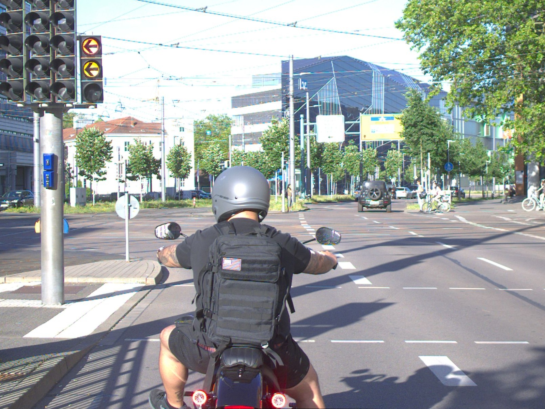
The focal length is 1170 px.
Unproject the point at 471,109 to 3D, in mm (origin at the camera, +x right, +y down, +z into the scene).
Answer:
(11760, -5547, 68760)

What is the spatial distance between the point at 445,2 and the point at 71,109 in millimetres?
54042

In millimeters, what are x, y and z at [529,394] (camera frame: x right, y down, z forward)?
(1895, 1392, 8590)

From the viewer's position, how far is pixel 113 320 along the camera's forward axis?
1282 centimetres

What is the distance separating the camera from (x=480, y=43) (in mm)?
67612

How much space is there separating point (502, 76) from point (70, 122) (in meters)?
57.2

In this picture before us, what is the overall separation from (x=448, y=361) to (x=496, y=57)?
179 ft

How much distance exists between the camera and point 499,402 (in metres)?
8.25

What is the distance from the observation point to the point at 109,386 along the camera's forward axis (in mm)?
8781

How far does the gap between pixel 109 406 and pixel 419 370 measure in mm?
2936

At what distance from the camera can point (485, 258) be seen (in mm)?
23617

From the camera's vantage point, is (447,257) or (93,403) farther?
(447,257)

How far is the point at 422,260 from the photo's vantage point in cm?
2271

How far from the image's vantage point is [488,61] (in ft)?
215

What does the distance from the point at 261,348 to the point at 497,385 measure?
443cm

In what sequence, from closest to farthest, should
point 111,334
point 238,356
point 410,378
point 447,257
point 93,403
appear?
1. point 238,356
2. point 93,403
3. point 410,378
4. point 111,334
5. point 447,257

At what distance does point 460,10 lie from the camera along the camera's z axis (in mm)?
64456

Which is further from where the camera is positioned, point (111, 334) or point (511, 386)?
point (111, 334)

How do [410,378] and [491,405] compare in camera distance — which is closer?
[491,405]

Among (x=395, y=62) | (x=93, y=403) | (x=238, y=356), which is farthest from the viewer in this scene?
(x=395, y=62)

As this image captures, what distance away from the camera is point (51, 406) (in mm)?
8081

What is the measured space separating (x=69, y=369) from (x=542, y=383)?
367 cm

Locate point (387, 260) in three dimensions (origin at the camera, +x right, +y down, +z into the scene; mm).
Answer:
(2236, 1079, 22609)
